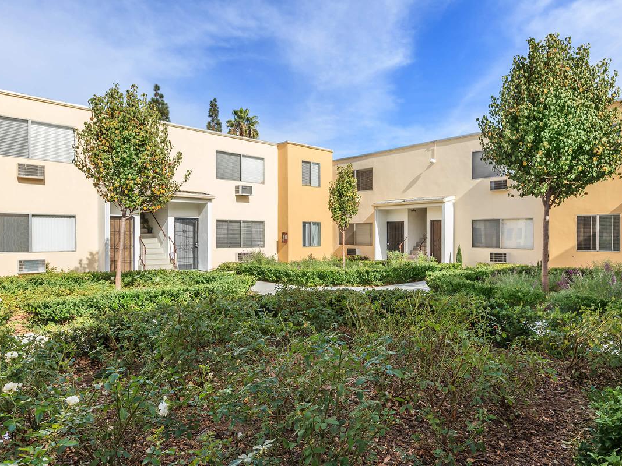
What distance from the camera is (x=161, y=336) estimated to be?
12.1 feet

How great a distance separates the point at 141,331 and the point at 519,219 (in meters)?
15.8

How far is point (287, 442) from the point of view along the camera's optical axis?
7.39 feet

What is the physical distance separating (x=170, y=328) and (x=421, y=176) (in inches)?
668

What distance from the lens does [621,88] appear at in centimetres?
971

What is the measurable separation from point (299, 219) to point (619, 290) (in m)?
12.8

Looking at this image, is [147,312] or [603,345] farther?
[147,312]

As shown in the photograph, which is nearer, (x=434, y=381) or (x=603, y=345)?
(x=434, y=381)

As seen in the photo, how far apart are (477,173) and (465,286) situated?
956 centimetres

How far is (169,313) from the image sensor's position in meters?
4.65

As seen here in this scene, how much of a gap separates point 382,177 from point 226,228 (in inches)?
348

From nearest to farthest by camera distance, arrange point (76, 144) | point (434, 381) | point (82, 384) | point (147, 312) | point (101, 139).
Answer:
point (434, 381) < point (82, 384) < point (147, 312) < point (101, 139) < point (76, 144)

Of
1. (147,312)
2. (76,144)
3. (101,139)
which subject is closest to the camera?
(147,312)

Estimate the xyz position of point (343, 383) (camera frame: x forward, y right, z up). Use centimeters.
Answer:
(242, 20, -95)

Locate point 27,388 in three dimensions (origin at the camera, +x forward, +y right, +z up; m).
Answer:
(2.91, -2.14, -1.17)

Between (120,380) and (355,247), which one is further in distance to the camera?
(355,247)

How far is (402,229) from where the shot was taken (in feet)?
65.1

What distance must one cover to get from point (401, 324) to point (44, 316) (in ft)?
22.5

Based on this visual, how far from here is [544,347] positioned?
4.51 metres

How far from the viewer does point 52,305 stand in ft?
24.2

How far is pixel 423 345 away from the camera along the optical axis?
10.4 ft

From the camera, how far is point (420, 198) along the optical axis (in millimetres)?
18618

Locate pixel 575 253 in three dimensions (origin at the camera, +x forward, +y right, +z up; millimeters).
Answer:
(13896, 9693, -736)
